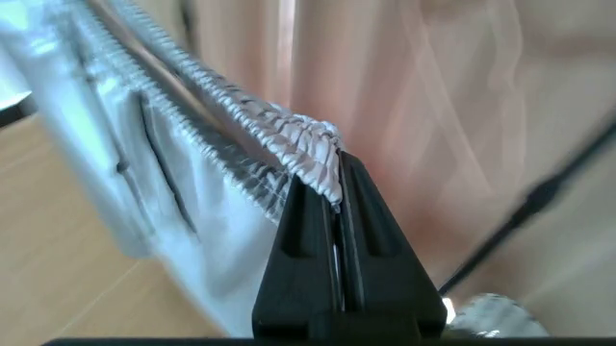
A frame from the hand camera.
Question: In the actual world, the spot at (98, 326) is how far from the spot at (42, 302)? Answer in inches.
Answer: 8.2 in

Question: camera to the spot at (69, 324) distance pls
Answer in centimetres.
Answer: 93.8 cm

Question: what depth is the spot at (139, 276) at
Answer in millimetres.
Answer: 1035 mm

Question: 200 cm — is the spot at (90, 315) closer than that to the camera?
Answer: yes

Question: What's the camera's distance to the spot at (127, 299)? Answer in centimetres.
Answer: 99.1 cm

